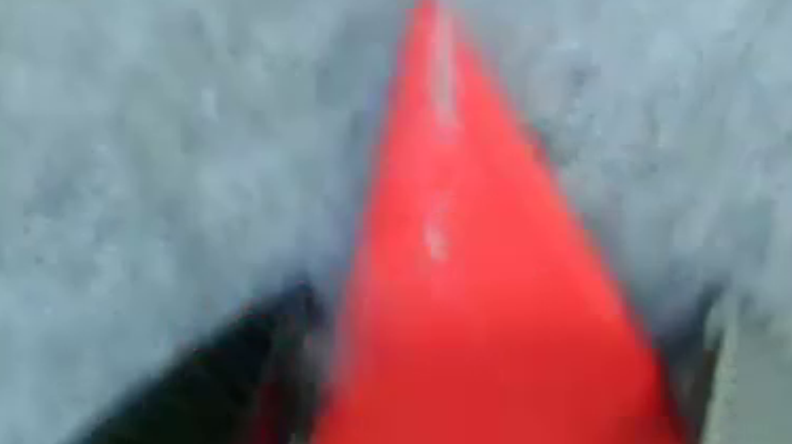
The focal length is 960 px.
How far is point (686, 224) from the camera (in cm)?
11.1
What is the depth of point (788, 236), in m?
0.11
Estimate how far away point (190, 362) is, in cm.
11.0
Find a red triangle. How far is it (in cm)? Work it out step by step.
Location: (506, 413)
Endpoints: (340, 333), (671, 413)
Span in pixels = √((671 - 340)² + (413 - 333)²) = 341 px
Actual span ≈ 4.0 cm
Distance from the camera = focal length × actual span / span in pixels = 960 × 4.0 / 341 = 11.3 cm
